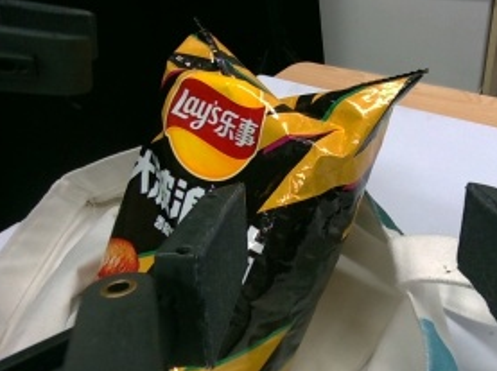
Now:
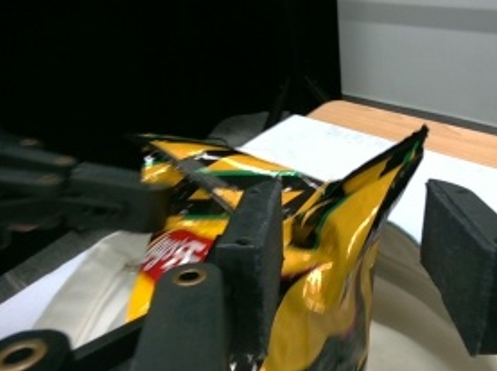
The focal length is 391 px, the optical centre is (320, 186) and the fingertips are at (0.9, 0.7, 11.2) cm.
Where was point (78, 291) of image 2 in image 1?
[42, 222]
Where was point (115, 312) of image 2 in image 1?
[77, 244]
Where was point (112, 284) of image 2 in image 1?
[75, 219]
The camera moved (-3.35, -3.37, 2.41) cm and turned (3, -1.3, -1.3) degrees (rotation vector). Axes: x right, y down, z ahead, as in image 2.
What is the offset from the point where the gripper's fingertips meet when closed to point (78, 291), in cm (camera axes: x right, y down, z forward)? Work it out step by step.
Same point in image 1: (42, 222)
Lens distortion: small
With the camera's turn undone = (42, 222) rotated by (-3, 1.3, 1.3) degrees = (53, 236)
Parallax in y = 236 - 291 = -55 px
Pixels from centre = 236 - 186 = 50 px
Depth = (focal length · move down - pixels from centre · move ahead) / parallax = (391 · (-3.37) - 50 · 2.41) / (-55) = (-1317.67 - 120.5) / (-55) = -1438.17 / (-55) = 26.1 cm
Right of the camera ≈ -16.3 cm
Down from the camera ≈ 7.1 cm
From the fingertips = (right, down, depth) - fingertips = (-16.3, 7.1, 26.1) - (0.9, 0.7, 11.2) = (-17.2, 6.4, 14.9) cm
If I closed now, would that point be between the fingertips? no
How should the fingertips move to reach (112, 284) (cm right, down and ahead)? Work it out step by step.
Same point in image 1: (75, 219)
Lens distortion: small
With the camera's turn undone = (75, 219) rotated by (-3, 1.3, 1.3) degrees = (85, 234)
Parallax in y = 234 - 284 = -50 px
Pixels from centre = 234 - 186 = 48 px
Depth = (focal length · move down - pixels from centre · move ahead) / parallax = (391 · (-3.37) - 48 · 2.41) / (-50) = (-1317.67 - 115.68) / (-50) = -1433.35 / (-50) = 28.7 cm
Right of the camera ≈ -15.4 cm
Down from the camera ≈ 7.3 cm
From the fingertips = (right, down, depth) - fingertips = (-15.4, 7.3, 28.7) - (0.9, 0.7, 11.2) = (-16.3, 6.6, 17.5) cm
If I closed now, would that point be between the fingertips? no
